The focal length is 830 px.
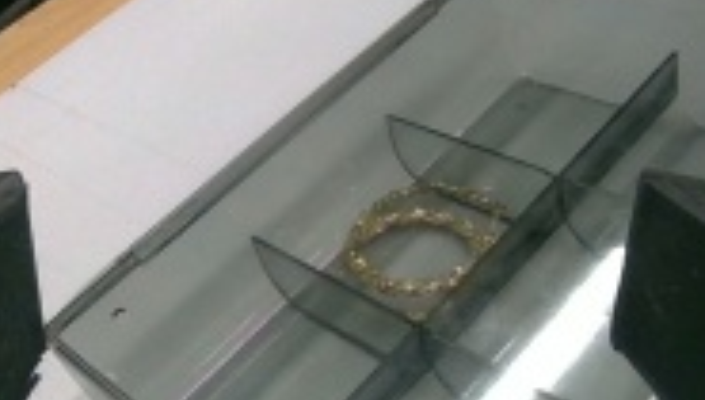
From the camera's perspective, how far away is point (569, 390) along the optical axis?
201 mm

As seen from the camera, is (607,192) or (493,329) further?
(607,192)

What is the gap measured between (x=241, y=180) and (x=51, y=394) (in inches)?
3.47

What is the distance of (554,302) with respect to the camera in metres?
0.22

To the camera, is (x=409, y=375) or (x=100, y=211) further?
(x=100, y=211)

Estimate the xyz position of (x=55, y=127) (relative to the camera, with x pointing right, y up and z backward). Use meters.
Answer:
(-0.125, 0.030, -0.343)

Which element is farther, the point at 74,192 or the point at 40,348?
the point at 74,192

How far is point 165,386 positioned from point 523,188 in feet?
0.40

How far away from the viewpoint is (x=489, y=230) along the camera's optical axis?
0.24 metres

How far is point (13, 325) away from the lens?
9.6 cm

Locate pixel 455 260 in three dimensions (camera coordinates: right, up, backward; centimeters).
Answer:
(2.9, -1.8, -23.8)

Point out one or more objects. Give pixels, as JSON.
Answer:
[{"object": "gold-coloured bracelet", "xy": [417, 238]}]

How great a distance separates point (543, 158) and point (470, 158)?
0.074ft

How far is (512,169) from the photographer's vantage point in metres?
0.26

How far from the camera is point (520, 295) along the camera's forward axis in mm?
223

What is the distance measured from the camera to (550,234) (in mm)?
231

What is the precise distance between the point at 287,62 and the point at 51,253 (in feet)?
0.40

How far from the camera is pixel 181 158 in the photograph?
30.7 centimetres
